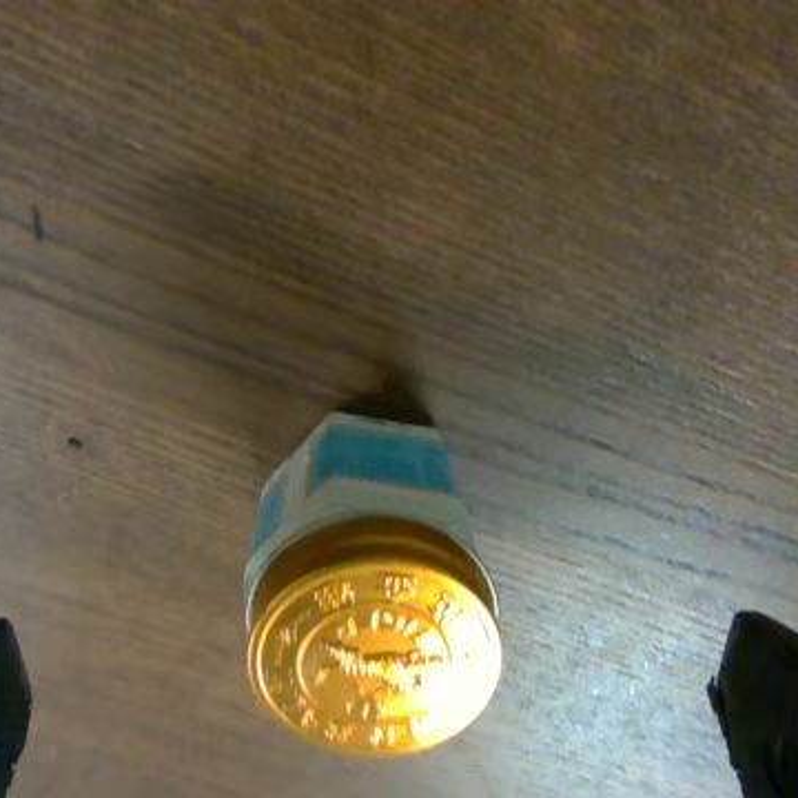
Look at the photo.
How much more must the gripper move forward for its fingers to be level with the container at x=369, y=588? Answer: It's 0.9 cm.
